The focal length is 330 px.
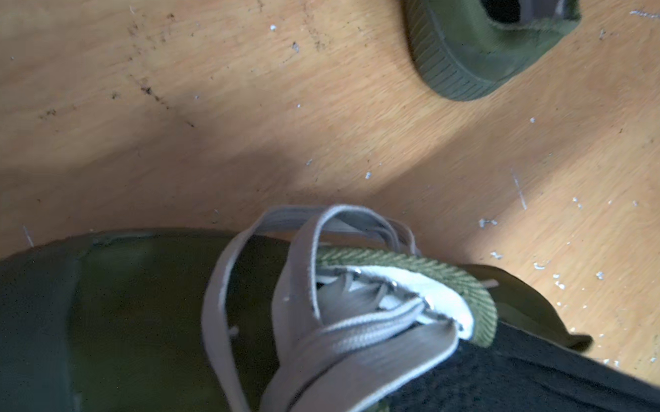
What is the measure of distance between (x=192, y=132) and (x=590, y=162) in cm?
30.9

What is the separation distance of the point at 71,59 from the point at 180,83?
0.144ft

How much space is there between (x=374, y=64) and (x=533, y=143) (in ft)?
0.464

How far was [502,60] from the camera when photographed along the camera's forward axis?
0.176 m

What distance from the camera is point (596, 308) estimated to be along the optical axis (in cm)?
27.5

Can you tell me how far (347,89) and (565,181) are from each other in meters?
0.198

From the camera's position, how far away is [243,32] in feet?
0.597

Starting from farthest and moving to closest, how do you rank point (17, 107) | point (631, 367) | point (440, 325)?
point (631, 367)
point (17, 107)
point (440, 325)

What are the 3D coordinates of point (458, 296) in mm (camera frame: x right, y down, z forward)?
(43, 28, 107)

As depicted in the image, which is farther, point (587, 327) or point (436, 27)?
point (587, 327)

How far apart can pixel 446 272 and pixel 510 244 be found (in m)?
0.168

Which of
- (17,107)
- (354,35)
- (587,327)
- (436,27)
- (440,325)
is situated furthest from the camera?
(587,327)

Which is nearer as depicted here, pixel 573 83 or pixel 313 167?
pixel 313 167

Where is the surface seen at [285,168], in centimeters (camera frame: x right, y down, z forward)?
(-2.4, -1.9, 18.6)

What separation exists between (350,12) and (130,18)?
115mm

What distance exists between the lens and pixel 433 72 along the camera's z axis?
0.198 m

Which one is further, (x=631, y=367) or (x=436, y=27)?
(x=631, y=367)

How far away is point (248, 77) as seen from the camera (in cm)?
18.2

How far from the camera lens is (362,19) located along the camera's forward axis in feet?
0.677

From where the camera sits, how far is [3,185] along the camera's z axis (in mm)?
146

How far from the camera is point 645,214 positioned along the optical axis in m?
0.304

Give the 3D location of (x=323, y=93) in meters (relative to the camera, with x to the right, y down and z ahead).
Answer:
(-0.003, -0.060, 0.196)

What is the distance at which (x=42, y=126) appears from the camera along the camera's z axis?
0.151 metres
